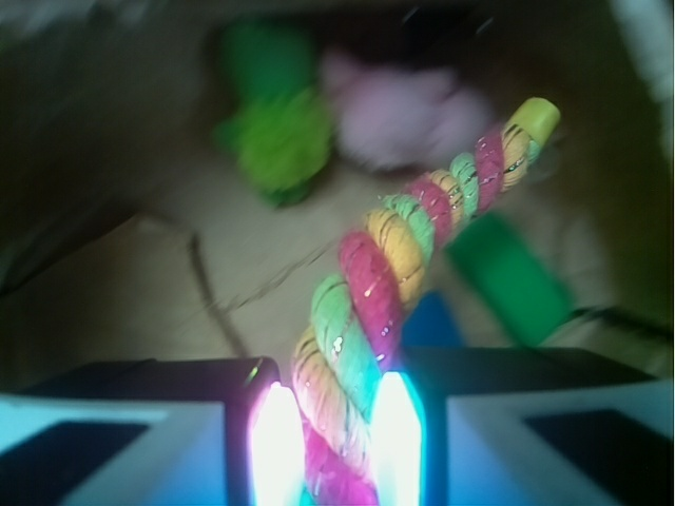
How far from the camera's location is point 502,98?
0.158m

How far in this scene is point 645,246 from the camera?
0.423 feet

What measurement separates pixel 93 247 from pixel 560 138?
0.225m

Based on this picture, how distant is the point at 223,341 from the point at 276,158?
0.290ft

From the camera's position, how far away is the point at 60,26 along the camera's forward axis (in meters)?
0.097

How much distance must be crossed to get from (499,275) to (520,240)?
20 millimetres

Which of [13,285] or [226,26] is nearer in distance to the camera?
[226,26]

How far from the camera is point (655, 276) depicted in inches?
5.01

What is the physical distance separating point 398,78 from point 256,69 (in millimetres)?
54

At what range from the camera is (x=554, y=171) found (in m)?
0.159

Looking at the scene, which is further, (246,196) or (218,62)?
(246,196)

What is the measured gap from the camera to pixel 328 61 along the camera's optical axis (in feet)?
0.458

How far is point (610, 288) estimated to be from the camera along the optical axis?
0.493 ft

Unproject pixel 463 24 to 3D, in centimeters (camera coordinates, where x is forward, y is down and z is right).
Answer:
(15.5, -10.9, 6.7)

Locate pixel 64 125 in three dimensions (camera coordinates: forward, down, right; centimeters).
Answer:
(12.4, -5.0, -9.7)

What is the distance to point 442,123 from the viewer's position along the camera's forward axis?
0.138 metres

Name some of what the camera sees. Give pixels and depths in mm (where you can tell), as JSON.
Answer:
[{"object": "multicolored rope", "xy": [364, 337]}, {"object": "blue block", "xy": [427, 322], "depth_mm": 161}, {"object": "green plush toy", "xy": [276, 142], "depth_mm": 135}, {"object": "green block", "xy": [512, 276], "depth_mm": 159}, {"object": "pink plush toy", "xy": [406, 105], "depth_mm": 130}]
